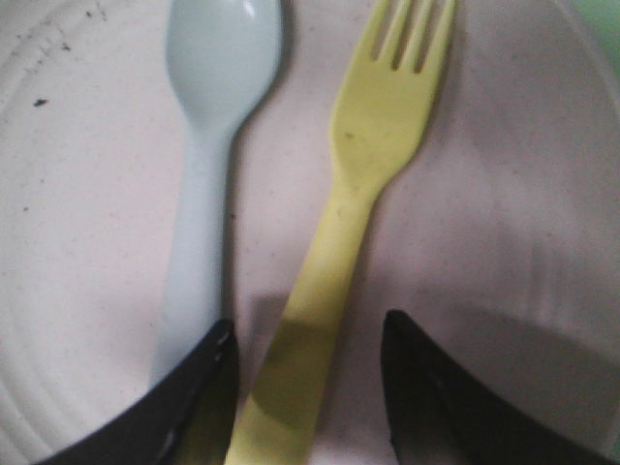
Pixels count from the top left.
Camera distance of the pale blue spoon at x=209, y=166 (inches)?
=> The depth is 4.9 inches.
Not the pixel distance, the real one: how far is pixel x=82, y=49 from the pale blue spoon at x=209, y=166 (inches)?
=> That's roughly 1.9 inches.
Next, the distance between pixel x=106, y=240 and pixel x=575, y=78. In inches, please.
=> About 5.0 inches, straight-line.
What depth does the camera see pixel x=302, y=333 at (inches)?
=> I'd estimate 4.6 inches.
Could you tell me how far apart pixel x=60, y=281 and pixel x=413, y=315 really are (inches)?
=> Close to 3.8 inches.
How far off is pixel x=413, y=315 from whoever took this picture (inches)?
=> Depth: 5.0 inches.
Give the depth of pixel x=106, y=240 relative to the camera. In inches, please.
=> Somewhere near 5.2 inches.
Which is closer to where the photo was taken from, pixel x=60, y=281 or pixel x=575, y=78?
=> The nearer one is pixel x=575, y=78.
